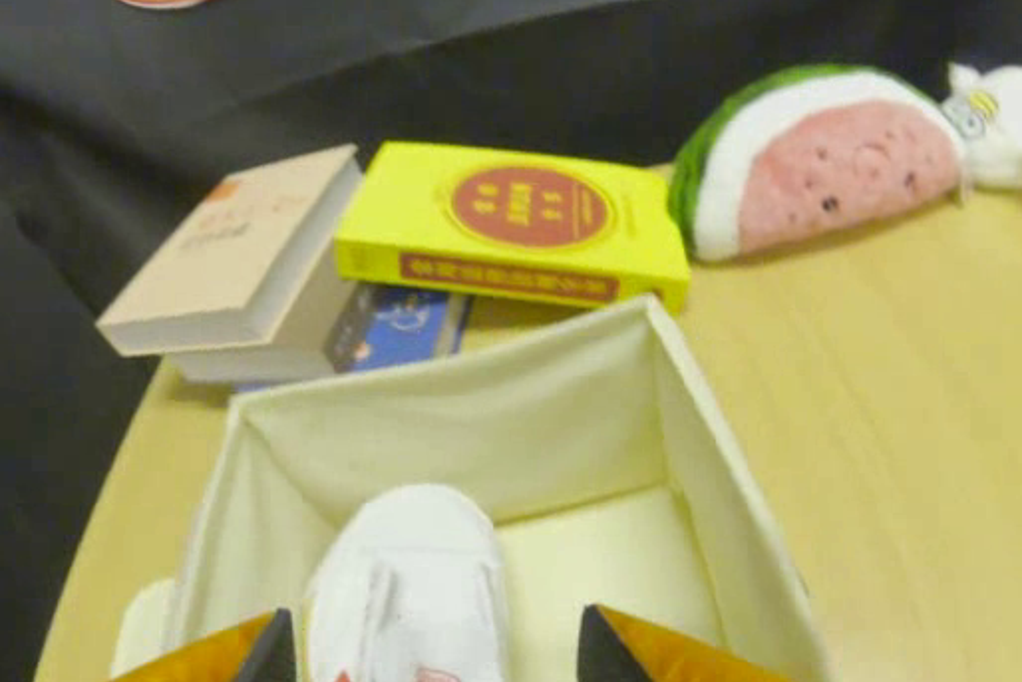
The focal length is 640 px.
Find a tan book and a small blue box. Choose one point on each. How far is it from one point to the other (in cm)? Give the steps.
Tan book: at (231, 249), depth: about 49.8 cm
Small blue box: at (394, 325), depth: about 47.2 cm
Gap in the image plane: about 15.5 cm
Depth gap = 49.8 - 47.2 = 2.6 cm
Distance = sqrt(gap in the image plane^2 + depth gap^2) = sqrt(15.5^2 + 2.6^2) = 15.7 cm
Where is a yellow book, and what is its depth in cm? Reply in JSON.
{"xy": [519, 219], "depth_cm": 47.0}
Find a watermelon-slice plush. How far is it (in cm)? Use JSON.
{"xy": [818, 160], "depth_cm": 41.9}
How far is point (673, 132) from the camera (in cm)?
68.5
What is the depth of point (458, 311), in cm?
48.6
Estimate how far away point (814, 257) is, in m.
0.474
